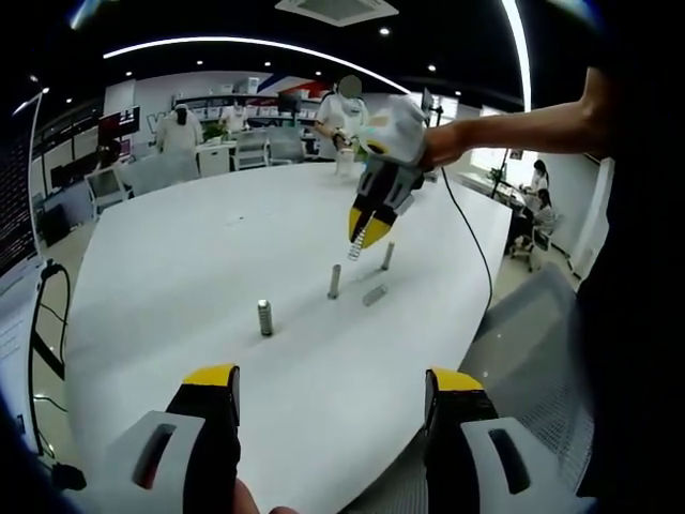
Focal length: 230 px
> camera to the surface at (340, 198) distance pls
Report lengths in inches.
30.7
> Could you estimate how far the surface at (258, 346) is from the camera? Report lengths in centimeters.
26.3
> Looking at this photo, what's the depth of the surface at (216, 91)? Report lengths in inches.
139.4
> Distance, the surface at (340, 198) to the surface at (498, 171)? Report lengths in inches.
146.5
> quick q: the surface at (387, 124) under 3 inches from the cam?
no
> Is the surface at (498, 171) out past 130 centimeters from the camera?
yes
